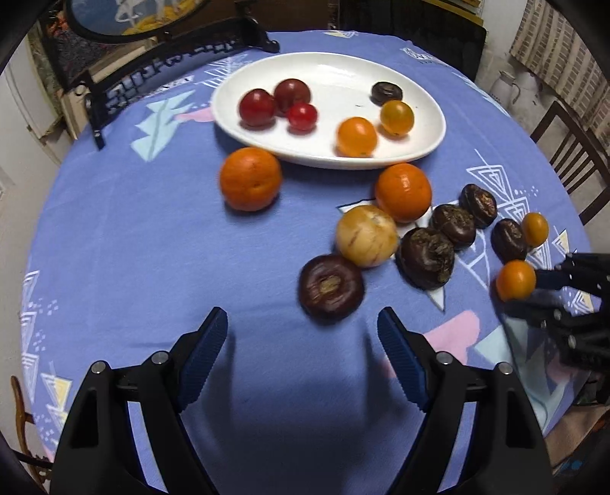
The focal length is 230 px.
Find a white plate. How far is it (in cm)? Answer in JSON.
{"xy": [339, 81], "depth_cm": 25.8}
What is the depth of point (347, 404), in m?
0.118
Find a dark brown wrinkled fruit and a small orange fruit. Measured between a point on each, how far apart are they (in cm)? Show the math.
Dark brown wrinkled fruit: at (331, 284), depth ≈ 13.4 cm
Small orange fruit: at (251, 172), depth ≈ 14.6 cm
Gap in the image plane ≈ 8.7 cm
Depth gap = 14.6 - 13.4 = 1.2 cm
Total distance = √(gap in the image plane² + depth gap²) = √(8.7² + 1.2²) = 8.8 cm
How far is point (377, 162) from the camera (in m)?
0.153
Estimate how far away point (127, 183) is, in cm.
19.9
